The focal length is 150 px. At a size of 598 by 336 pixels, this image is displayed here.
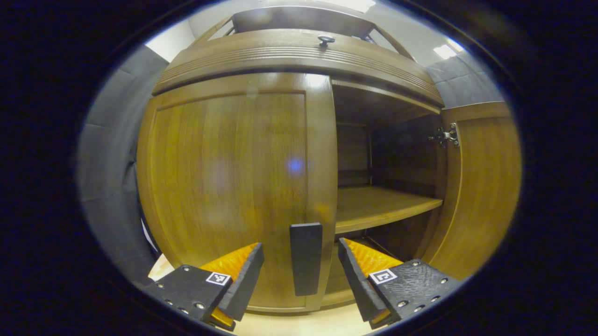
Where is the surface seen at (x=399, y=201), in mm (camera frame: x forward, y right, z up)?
(265, 223, -76)

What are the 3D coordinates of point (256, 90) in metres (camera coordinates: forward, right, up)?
(0.149, -0.048, 0.108)

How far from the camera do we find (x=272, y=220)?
0.160 metres

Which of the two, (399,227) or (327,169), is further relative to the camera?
(399,227)

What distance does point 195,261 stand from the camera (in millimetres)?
146

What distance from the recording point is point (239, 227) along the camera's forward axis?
155 mm

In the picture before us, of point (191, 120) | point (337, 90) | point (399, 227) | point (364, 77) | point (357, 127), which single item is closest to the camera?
point (191, 120)

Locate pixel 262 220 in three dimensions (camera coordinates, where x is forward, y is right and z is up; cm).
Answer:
(15.9, -4.0, -6.5)

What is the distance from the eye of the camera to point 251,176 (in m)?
0.154

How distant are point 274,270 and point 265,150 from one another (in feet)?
0.604

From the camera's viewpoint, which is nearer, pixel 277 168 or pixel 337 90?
pixel 277 168

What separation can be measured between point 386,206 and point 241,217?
0.818ft

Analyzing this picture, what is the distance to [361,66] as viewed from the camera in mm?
161

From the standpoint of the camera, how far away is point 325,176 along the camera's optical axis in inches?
6.55

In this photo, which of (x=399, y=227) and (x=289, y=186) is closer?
(x=289, y=186)

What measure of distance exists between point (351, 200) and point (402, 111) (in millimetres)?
279

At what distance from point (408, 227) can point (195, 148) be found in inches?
21.17

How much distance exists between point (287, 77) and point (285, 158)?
11.8cm

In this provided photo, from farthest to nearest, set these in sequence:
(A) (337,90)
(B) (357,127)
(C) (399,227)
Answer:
(B) (357,127) > (C) (399,227) > (A) (337,90)

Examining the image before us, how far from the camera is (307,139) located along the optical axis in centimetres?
16.1

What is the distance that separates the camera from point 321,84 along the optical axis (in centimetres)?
16.0

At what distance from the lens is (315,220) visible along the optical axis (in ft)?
0.550

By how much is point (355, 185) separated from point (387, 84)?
460 millimetres
